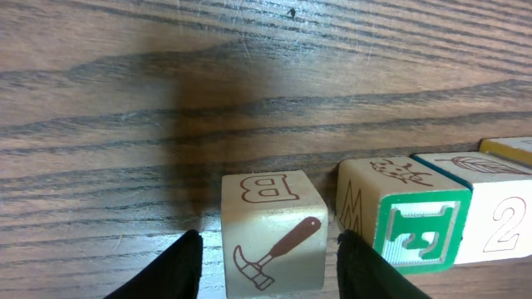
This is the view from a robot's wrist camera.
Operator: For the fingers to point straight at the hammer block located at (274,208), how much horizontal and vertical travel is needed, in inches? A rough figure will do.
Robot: 0 in right and 1 in up in the tool frame.
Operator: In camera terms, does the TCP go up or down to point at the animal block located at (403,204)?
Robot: Head up to aim at the animal block located at (403,204).
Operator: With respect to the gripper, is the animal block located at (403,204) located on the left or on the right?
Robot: Right for the animal block located at (403,204).
